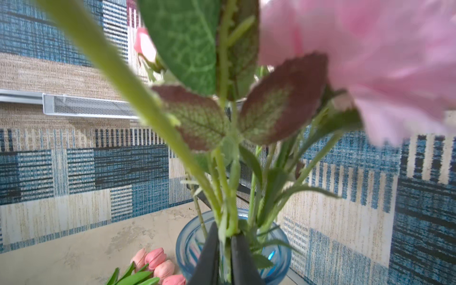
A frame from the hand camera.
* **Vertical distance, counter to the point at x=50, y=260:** 0.0 centimeters.
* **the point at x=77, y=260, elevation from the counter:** 0.0 centimeters.
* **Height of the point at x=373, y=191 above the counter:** 21.4 centimeters.
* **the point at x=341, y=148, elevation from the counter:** 27.8 centimeters.
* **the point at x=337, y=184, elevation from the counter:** 21.0 centimeters.
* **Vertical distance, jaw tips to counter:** 26.0 centimeters.
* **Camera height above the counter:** 31.9 centimeters.
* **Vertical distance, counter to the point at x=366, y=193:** 20.8 centimeters.
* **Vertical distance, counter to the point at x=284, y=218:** 9.1 centimeters.
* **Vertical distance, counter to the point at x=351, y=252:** 9.7 centimeters.
